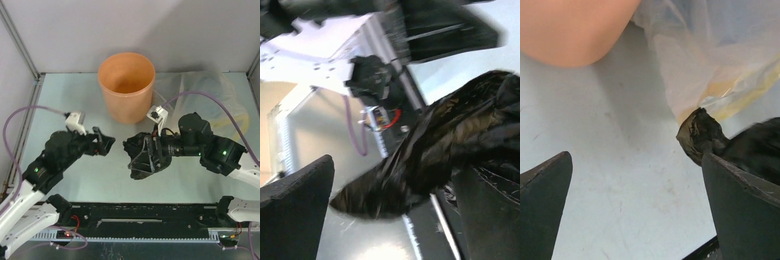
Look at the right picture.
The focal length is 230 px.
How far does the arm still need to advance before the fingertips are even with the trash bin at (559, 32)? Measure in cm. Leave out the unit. 21.4
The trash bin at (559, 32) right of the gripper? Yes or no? No
